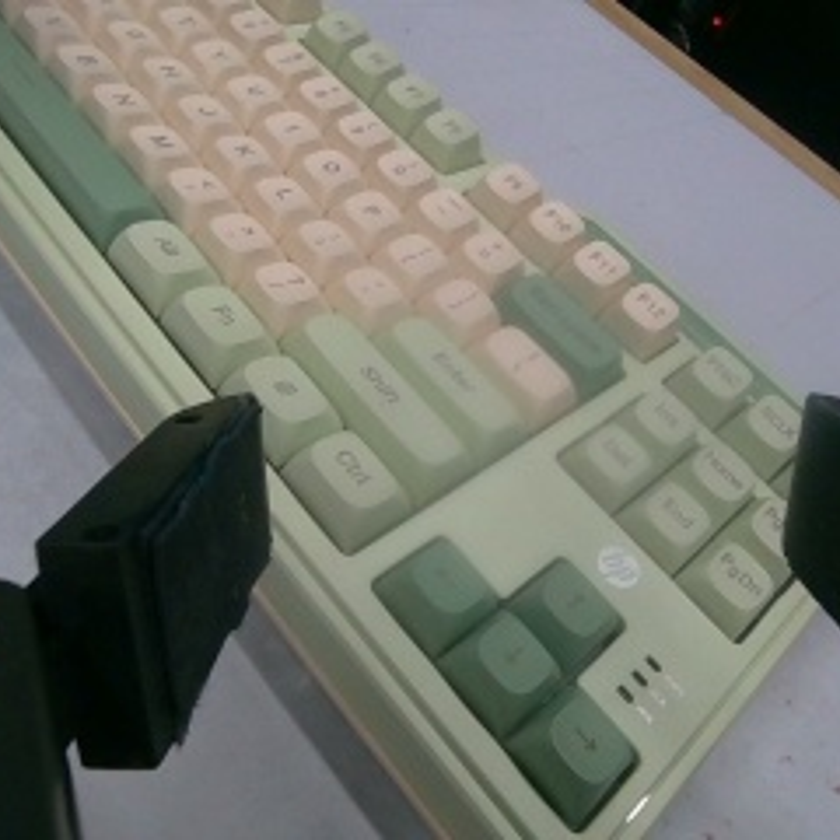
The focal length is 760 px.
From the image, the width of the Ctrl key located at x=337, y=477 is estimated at 2.2cm.
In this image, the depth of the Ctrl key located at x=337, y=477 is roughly 15.2cm.
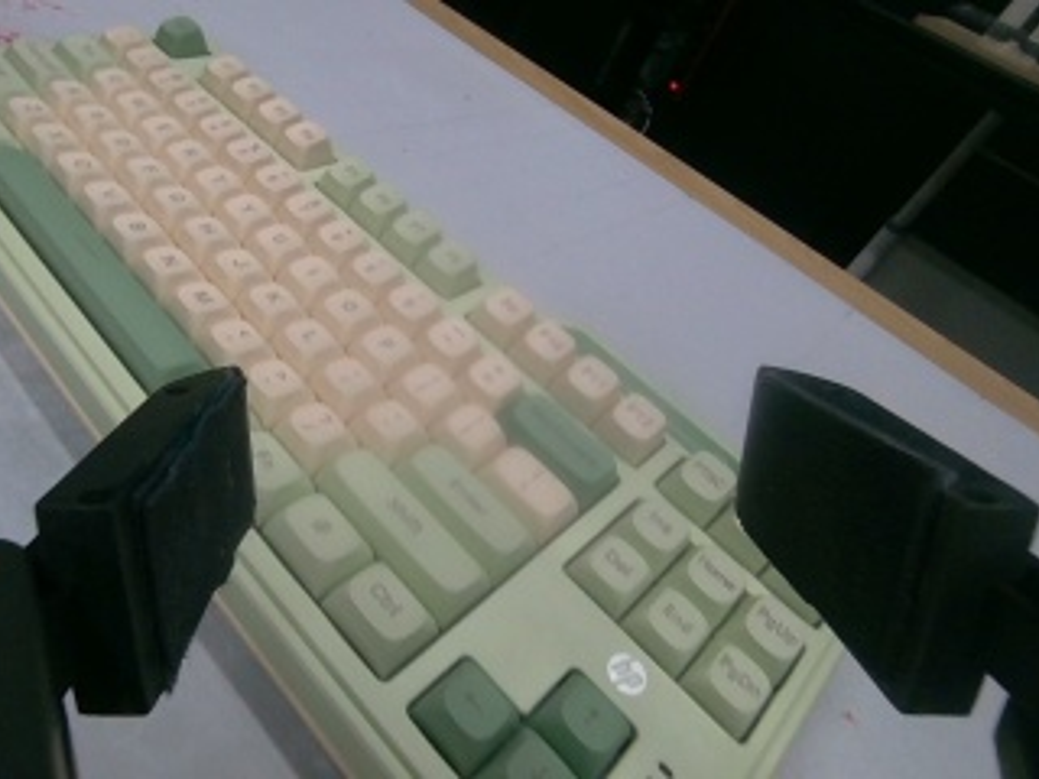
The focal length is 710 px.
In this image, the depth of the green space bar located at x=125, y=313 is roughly 19.8cm.
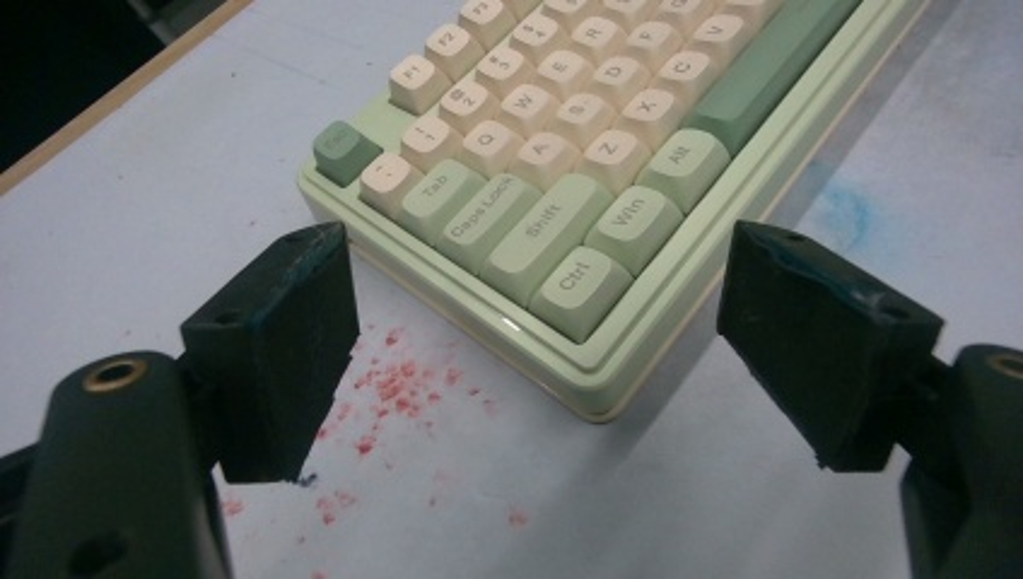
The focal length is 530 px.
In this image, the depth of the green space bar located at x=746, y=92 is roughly 15.0cm.
